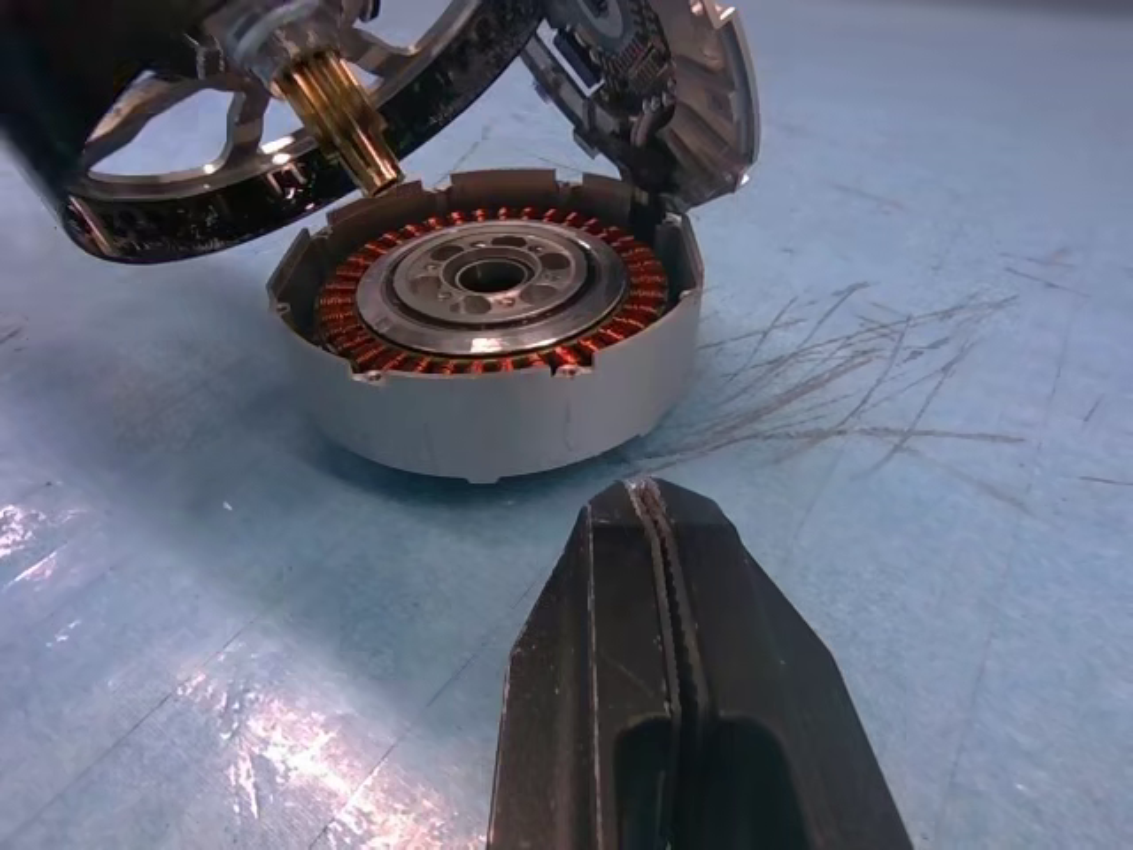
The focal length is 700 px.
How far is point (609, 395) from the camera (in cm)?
13.2
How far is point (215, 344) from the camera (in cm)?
19.0
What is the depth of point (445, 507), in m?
0.145
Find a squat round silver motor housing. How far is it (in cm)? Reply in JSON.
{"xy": [482, 429], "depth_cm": 12.8}
